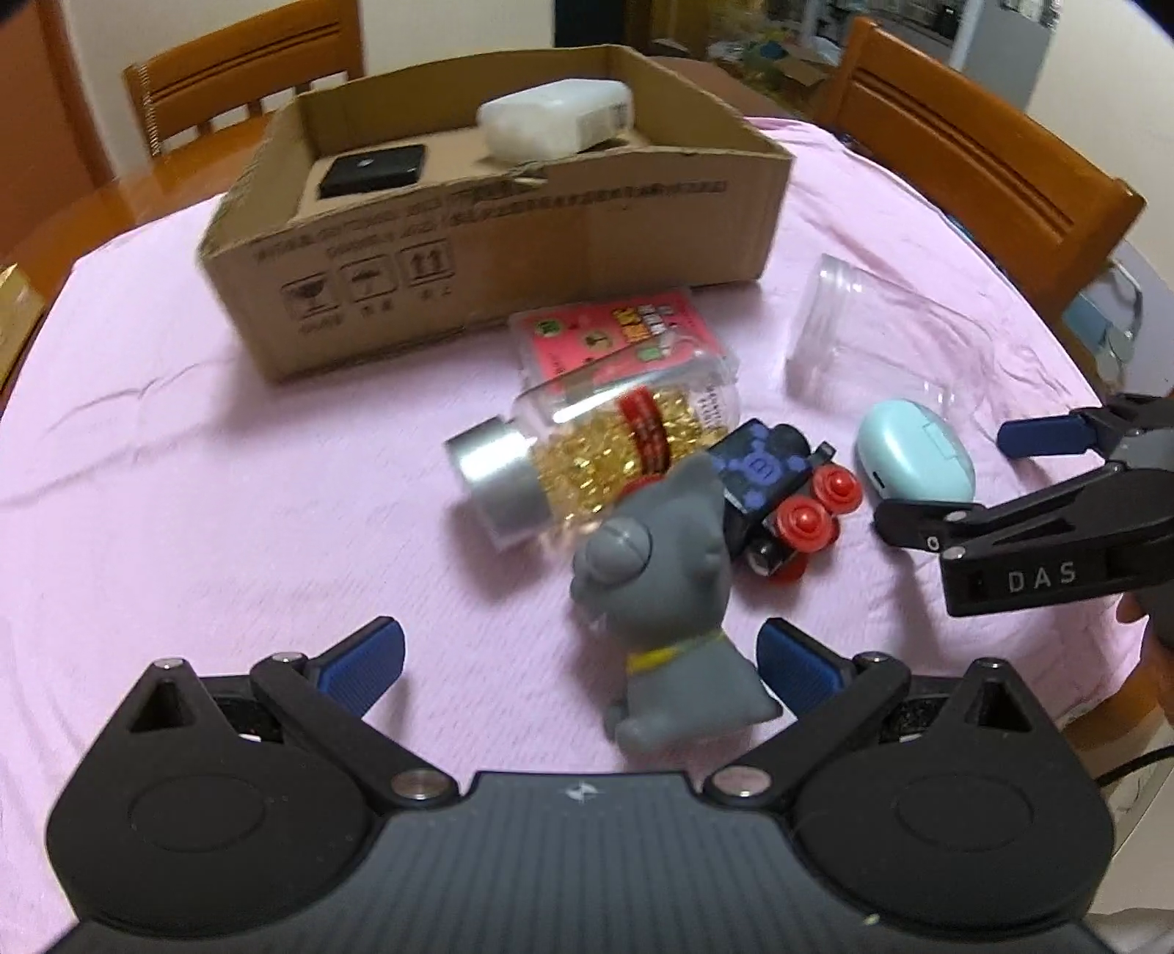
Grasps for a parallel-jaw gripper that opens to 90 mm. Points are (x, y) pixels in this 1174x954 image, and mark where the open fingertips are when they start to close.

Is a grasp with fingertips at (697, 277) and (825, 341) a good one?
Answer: No

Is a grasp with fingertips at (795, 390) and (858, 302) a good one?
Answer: Yes

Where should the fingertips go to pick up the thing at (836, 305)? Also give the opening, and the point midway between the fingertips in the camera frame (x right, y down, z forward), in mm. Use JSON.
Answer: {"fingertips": [[771, 315], [861, 353]], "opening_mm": 44, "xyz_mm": [103, -69, 216]}

